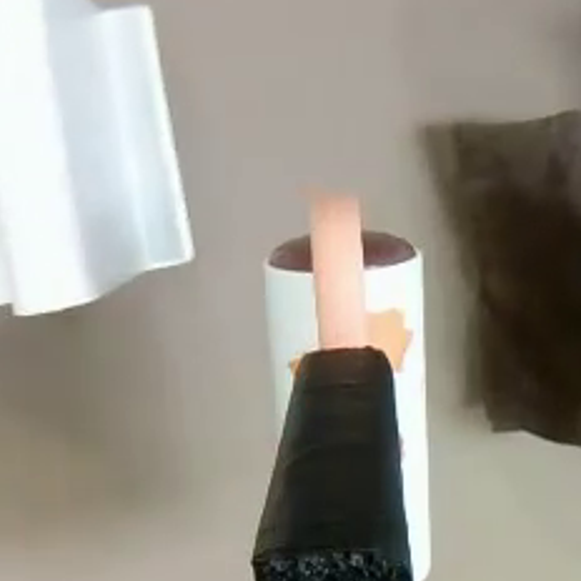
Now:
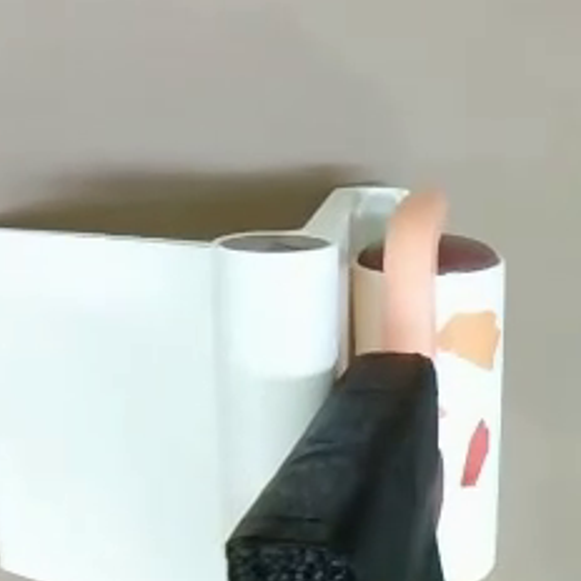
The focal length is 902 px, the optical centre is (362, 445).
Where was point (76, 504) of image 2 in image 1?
out of view
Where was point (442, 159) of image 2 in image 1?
out of view
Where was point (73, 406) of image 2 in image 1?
out of view
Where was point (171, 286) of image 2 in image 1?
out of view
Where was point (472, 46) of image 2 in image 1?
out of view
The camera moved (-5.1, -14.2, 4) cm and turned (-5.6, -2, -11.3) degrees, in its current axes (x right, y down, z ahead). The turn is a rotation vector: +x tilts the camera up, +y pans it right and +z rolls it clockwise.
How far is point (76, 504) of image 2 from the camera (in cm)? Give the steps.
Match in image 1: out of view, so can't triangulate
Depth ≈ 23.4 cm
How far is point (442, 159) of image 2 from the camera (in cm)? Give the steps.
Match in image 1: out of view, so can't triangulate
Depth ≈ 29.0 cm
